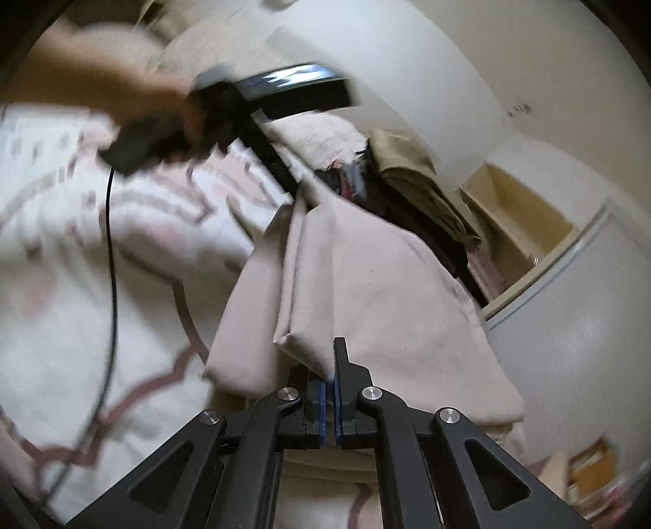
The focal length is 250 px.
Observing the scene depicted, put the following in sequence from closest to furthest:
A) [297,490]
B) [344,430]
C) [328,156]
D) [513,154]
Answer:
1. [344,430]
2. [297,490]
3. [328,156]
4. [513,154]

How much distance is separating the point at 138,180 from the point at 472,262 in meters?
1.321

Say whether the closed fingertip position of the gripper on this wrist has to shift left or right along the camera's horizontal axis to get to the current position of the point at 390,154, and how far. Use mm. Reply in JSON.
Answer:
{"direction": "right", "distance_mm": 90}

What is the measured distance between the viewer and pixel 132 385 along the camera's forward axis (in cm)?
13.2

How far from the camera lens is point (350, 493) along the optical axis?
0.165 metres

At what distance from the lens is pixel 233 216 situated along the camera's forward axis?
35.3cm

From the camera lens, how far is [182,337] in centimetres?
19.0

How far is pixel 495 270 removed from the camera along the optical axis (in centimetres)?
105.3

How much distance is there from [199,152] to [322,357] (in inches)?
7.14

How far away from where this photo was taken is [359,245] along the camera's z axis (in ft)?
0.709

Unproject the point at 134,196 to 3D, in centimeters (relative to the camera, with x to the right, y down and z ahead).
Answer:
(-24.3, -10.5, 23.6)

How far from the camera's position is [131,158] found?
0.135 meters

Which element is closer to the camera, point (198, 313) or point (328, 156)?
point (198, 313)

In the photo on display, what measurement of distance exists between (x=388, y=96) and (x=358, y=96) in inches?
6.23

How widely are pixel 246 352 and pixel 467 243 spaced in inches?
16.02

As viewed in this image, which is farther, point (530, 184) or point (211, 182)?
point (530, 184)

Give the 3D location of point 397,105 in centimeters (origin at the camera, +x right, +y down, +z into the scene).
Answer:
(36.7, -92.0, 105.2)

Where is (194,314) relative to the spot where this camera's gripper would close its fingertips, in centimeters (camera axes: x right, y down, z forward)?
(-12.7, -0.4, 8.3)

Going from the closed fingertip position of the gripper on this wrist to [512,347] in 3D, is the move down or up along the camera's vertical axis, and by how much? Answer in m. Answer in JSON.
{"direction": "down", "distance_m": 0.226}

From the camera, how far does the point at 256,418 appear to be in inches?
2.68

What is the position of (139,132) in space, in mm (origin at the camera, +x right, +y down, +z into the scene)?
(-140, -110, 123)

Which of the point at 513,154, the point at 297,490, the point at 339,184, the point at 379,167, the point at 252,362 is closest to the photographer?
the point at 252,362

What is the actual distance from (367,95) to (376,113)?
0.363 ft

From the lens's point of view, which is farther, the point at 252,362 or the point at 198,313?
the point at 198,313

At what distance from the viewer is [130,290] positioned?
17.6 centimetres

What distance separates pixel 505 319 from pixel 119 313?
1148 millimetres

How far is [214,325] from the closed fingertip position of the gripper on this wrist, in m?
0.143
